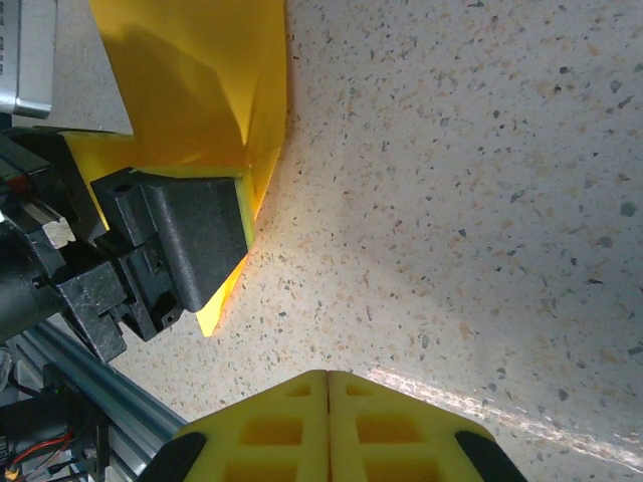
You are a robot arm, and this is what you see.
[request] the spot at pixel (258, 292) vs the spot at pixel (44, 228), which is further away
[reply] The spot at pixel (258, 292)
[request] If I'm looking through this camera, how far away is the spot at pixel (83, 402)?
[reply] Approximately 0.42 m
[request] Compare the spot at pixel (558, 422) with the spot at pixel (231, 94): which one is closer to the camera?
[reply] The spot at pixel (558, 422)
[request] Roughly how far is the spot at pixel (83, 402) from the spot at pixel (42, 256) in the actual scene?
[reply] Approximately 0.37 m
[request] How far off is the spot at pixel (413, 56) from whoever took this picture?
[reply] Approximately 0.15 m
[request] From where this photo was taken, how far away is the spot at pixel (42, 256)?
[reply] Approximately 0.13 m
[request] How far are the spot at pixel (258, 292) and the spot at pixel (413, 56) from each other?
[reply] Approximately 0.14 m
